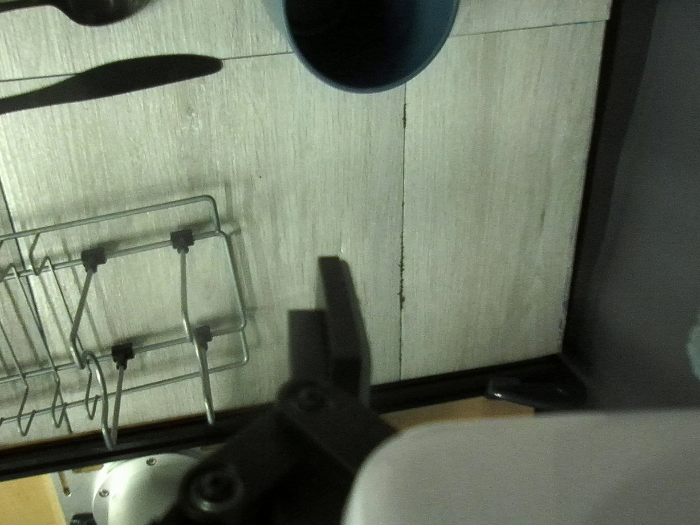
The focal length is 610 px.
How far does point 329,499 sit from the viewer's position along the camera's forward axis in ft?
0.366

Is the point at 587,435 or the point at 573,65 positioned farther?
the point at 573,65

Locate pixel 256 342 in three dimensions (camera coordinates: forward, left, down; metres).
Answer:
(0.534, 0.083, 0.071)

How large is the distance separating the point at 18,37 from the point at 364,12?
233 millimetres

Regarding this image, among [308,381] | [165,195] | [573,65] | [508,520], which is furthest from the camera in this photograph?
[573,65]

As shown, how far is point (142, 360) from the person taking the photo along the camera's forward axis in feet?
1.671

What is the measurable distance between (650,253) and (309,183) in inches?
11.72

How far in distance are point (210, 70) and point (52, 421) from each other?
328 millimetres

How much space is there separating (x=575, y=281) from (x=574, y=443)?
55.0cm

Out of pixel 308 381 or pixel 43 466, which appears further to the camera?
pixel 43 466

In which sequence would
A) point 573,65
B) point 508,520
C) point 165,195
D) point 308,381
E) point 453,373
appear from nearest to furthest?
point 508,520, point 308,381, point 165,195, point 573,65, point 453,373

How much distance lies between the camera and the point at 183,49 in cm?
41.8

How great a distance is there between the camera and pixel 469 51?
0.477m

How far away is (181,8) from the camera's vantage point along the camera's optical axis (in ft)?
1.335

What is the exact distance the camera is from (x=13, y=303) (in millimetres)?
458

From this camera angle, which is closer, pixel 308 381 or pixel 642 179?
pixel 308 381

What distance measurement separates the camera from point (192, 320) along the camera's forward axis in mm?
507

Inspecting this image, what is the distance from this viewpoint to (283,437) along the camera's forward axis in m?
0.106

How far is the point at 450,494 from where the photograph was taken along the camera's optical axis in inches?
2.98

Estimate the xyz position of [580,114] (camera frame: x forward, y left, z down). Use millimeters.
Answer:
(526, -184, -119)

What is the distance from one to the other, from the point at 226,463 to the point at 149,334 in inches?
16.93

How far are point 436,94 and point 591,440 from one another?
42.9cm

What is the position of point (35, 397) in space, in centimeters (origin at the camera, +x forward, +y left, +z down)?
(49.6, 26.9, 11.6)
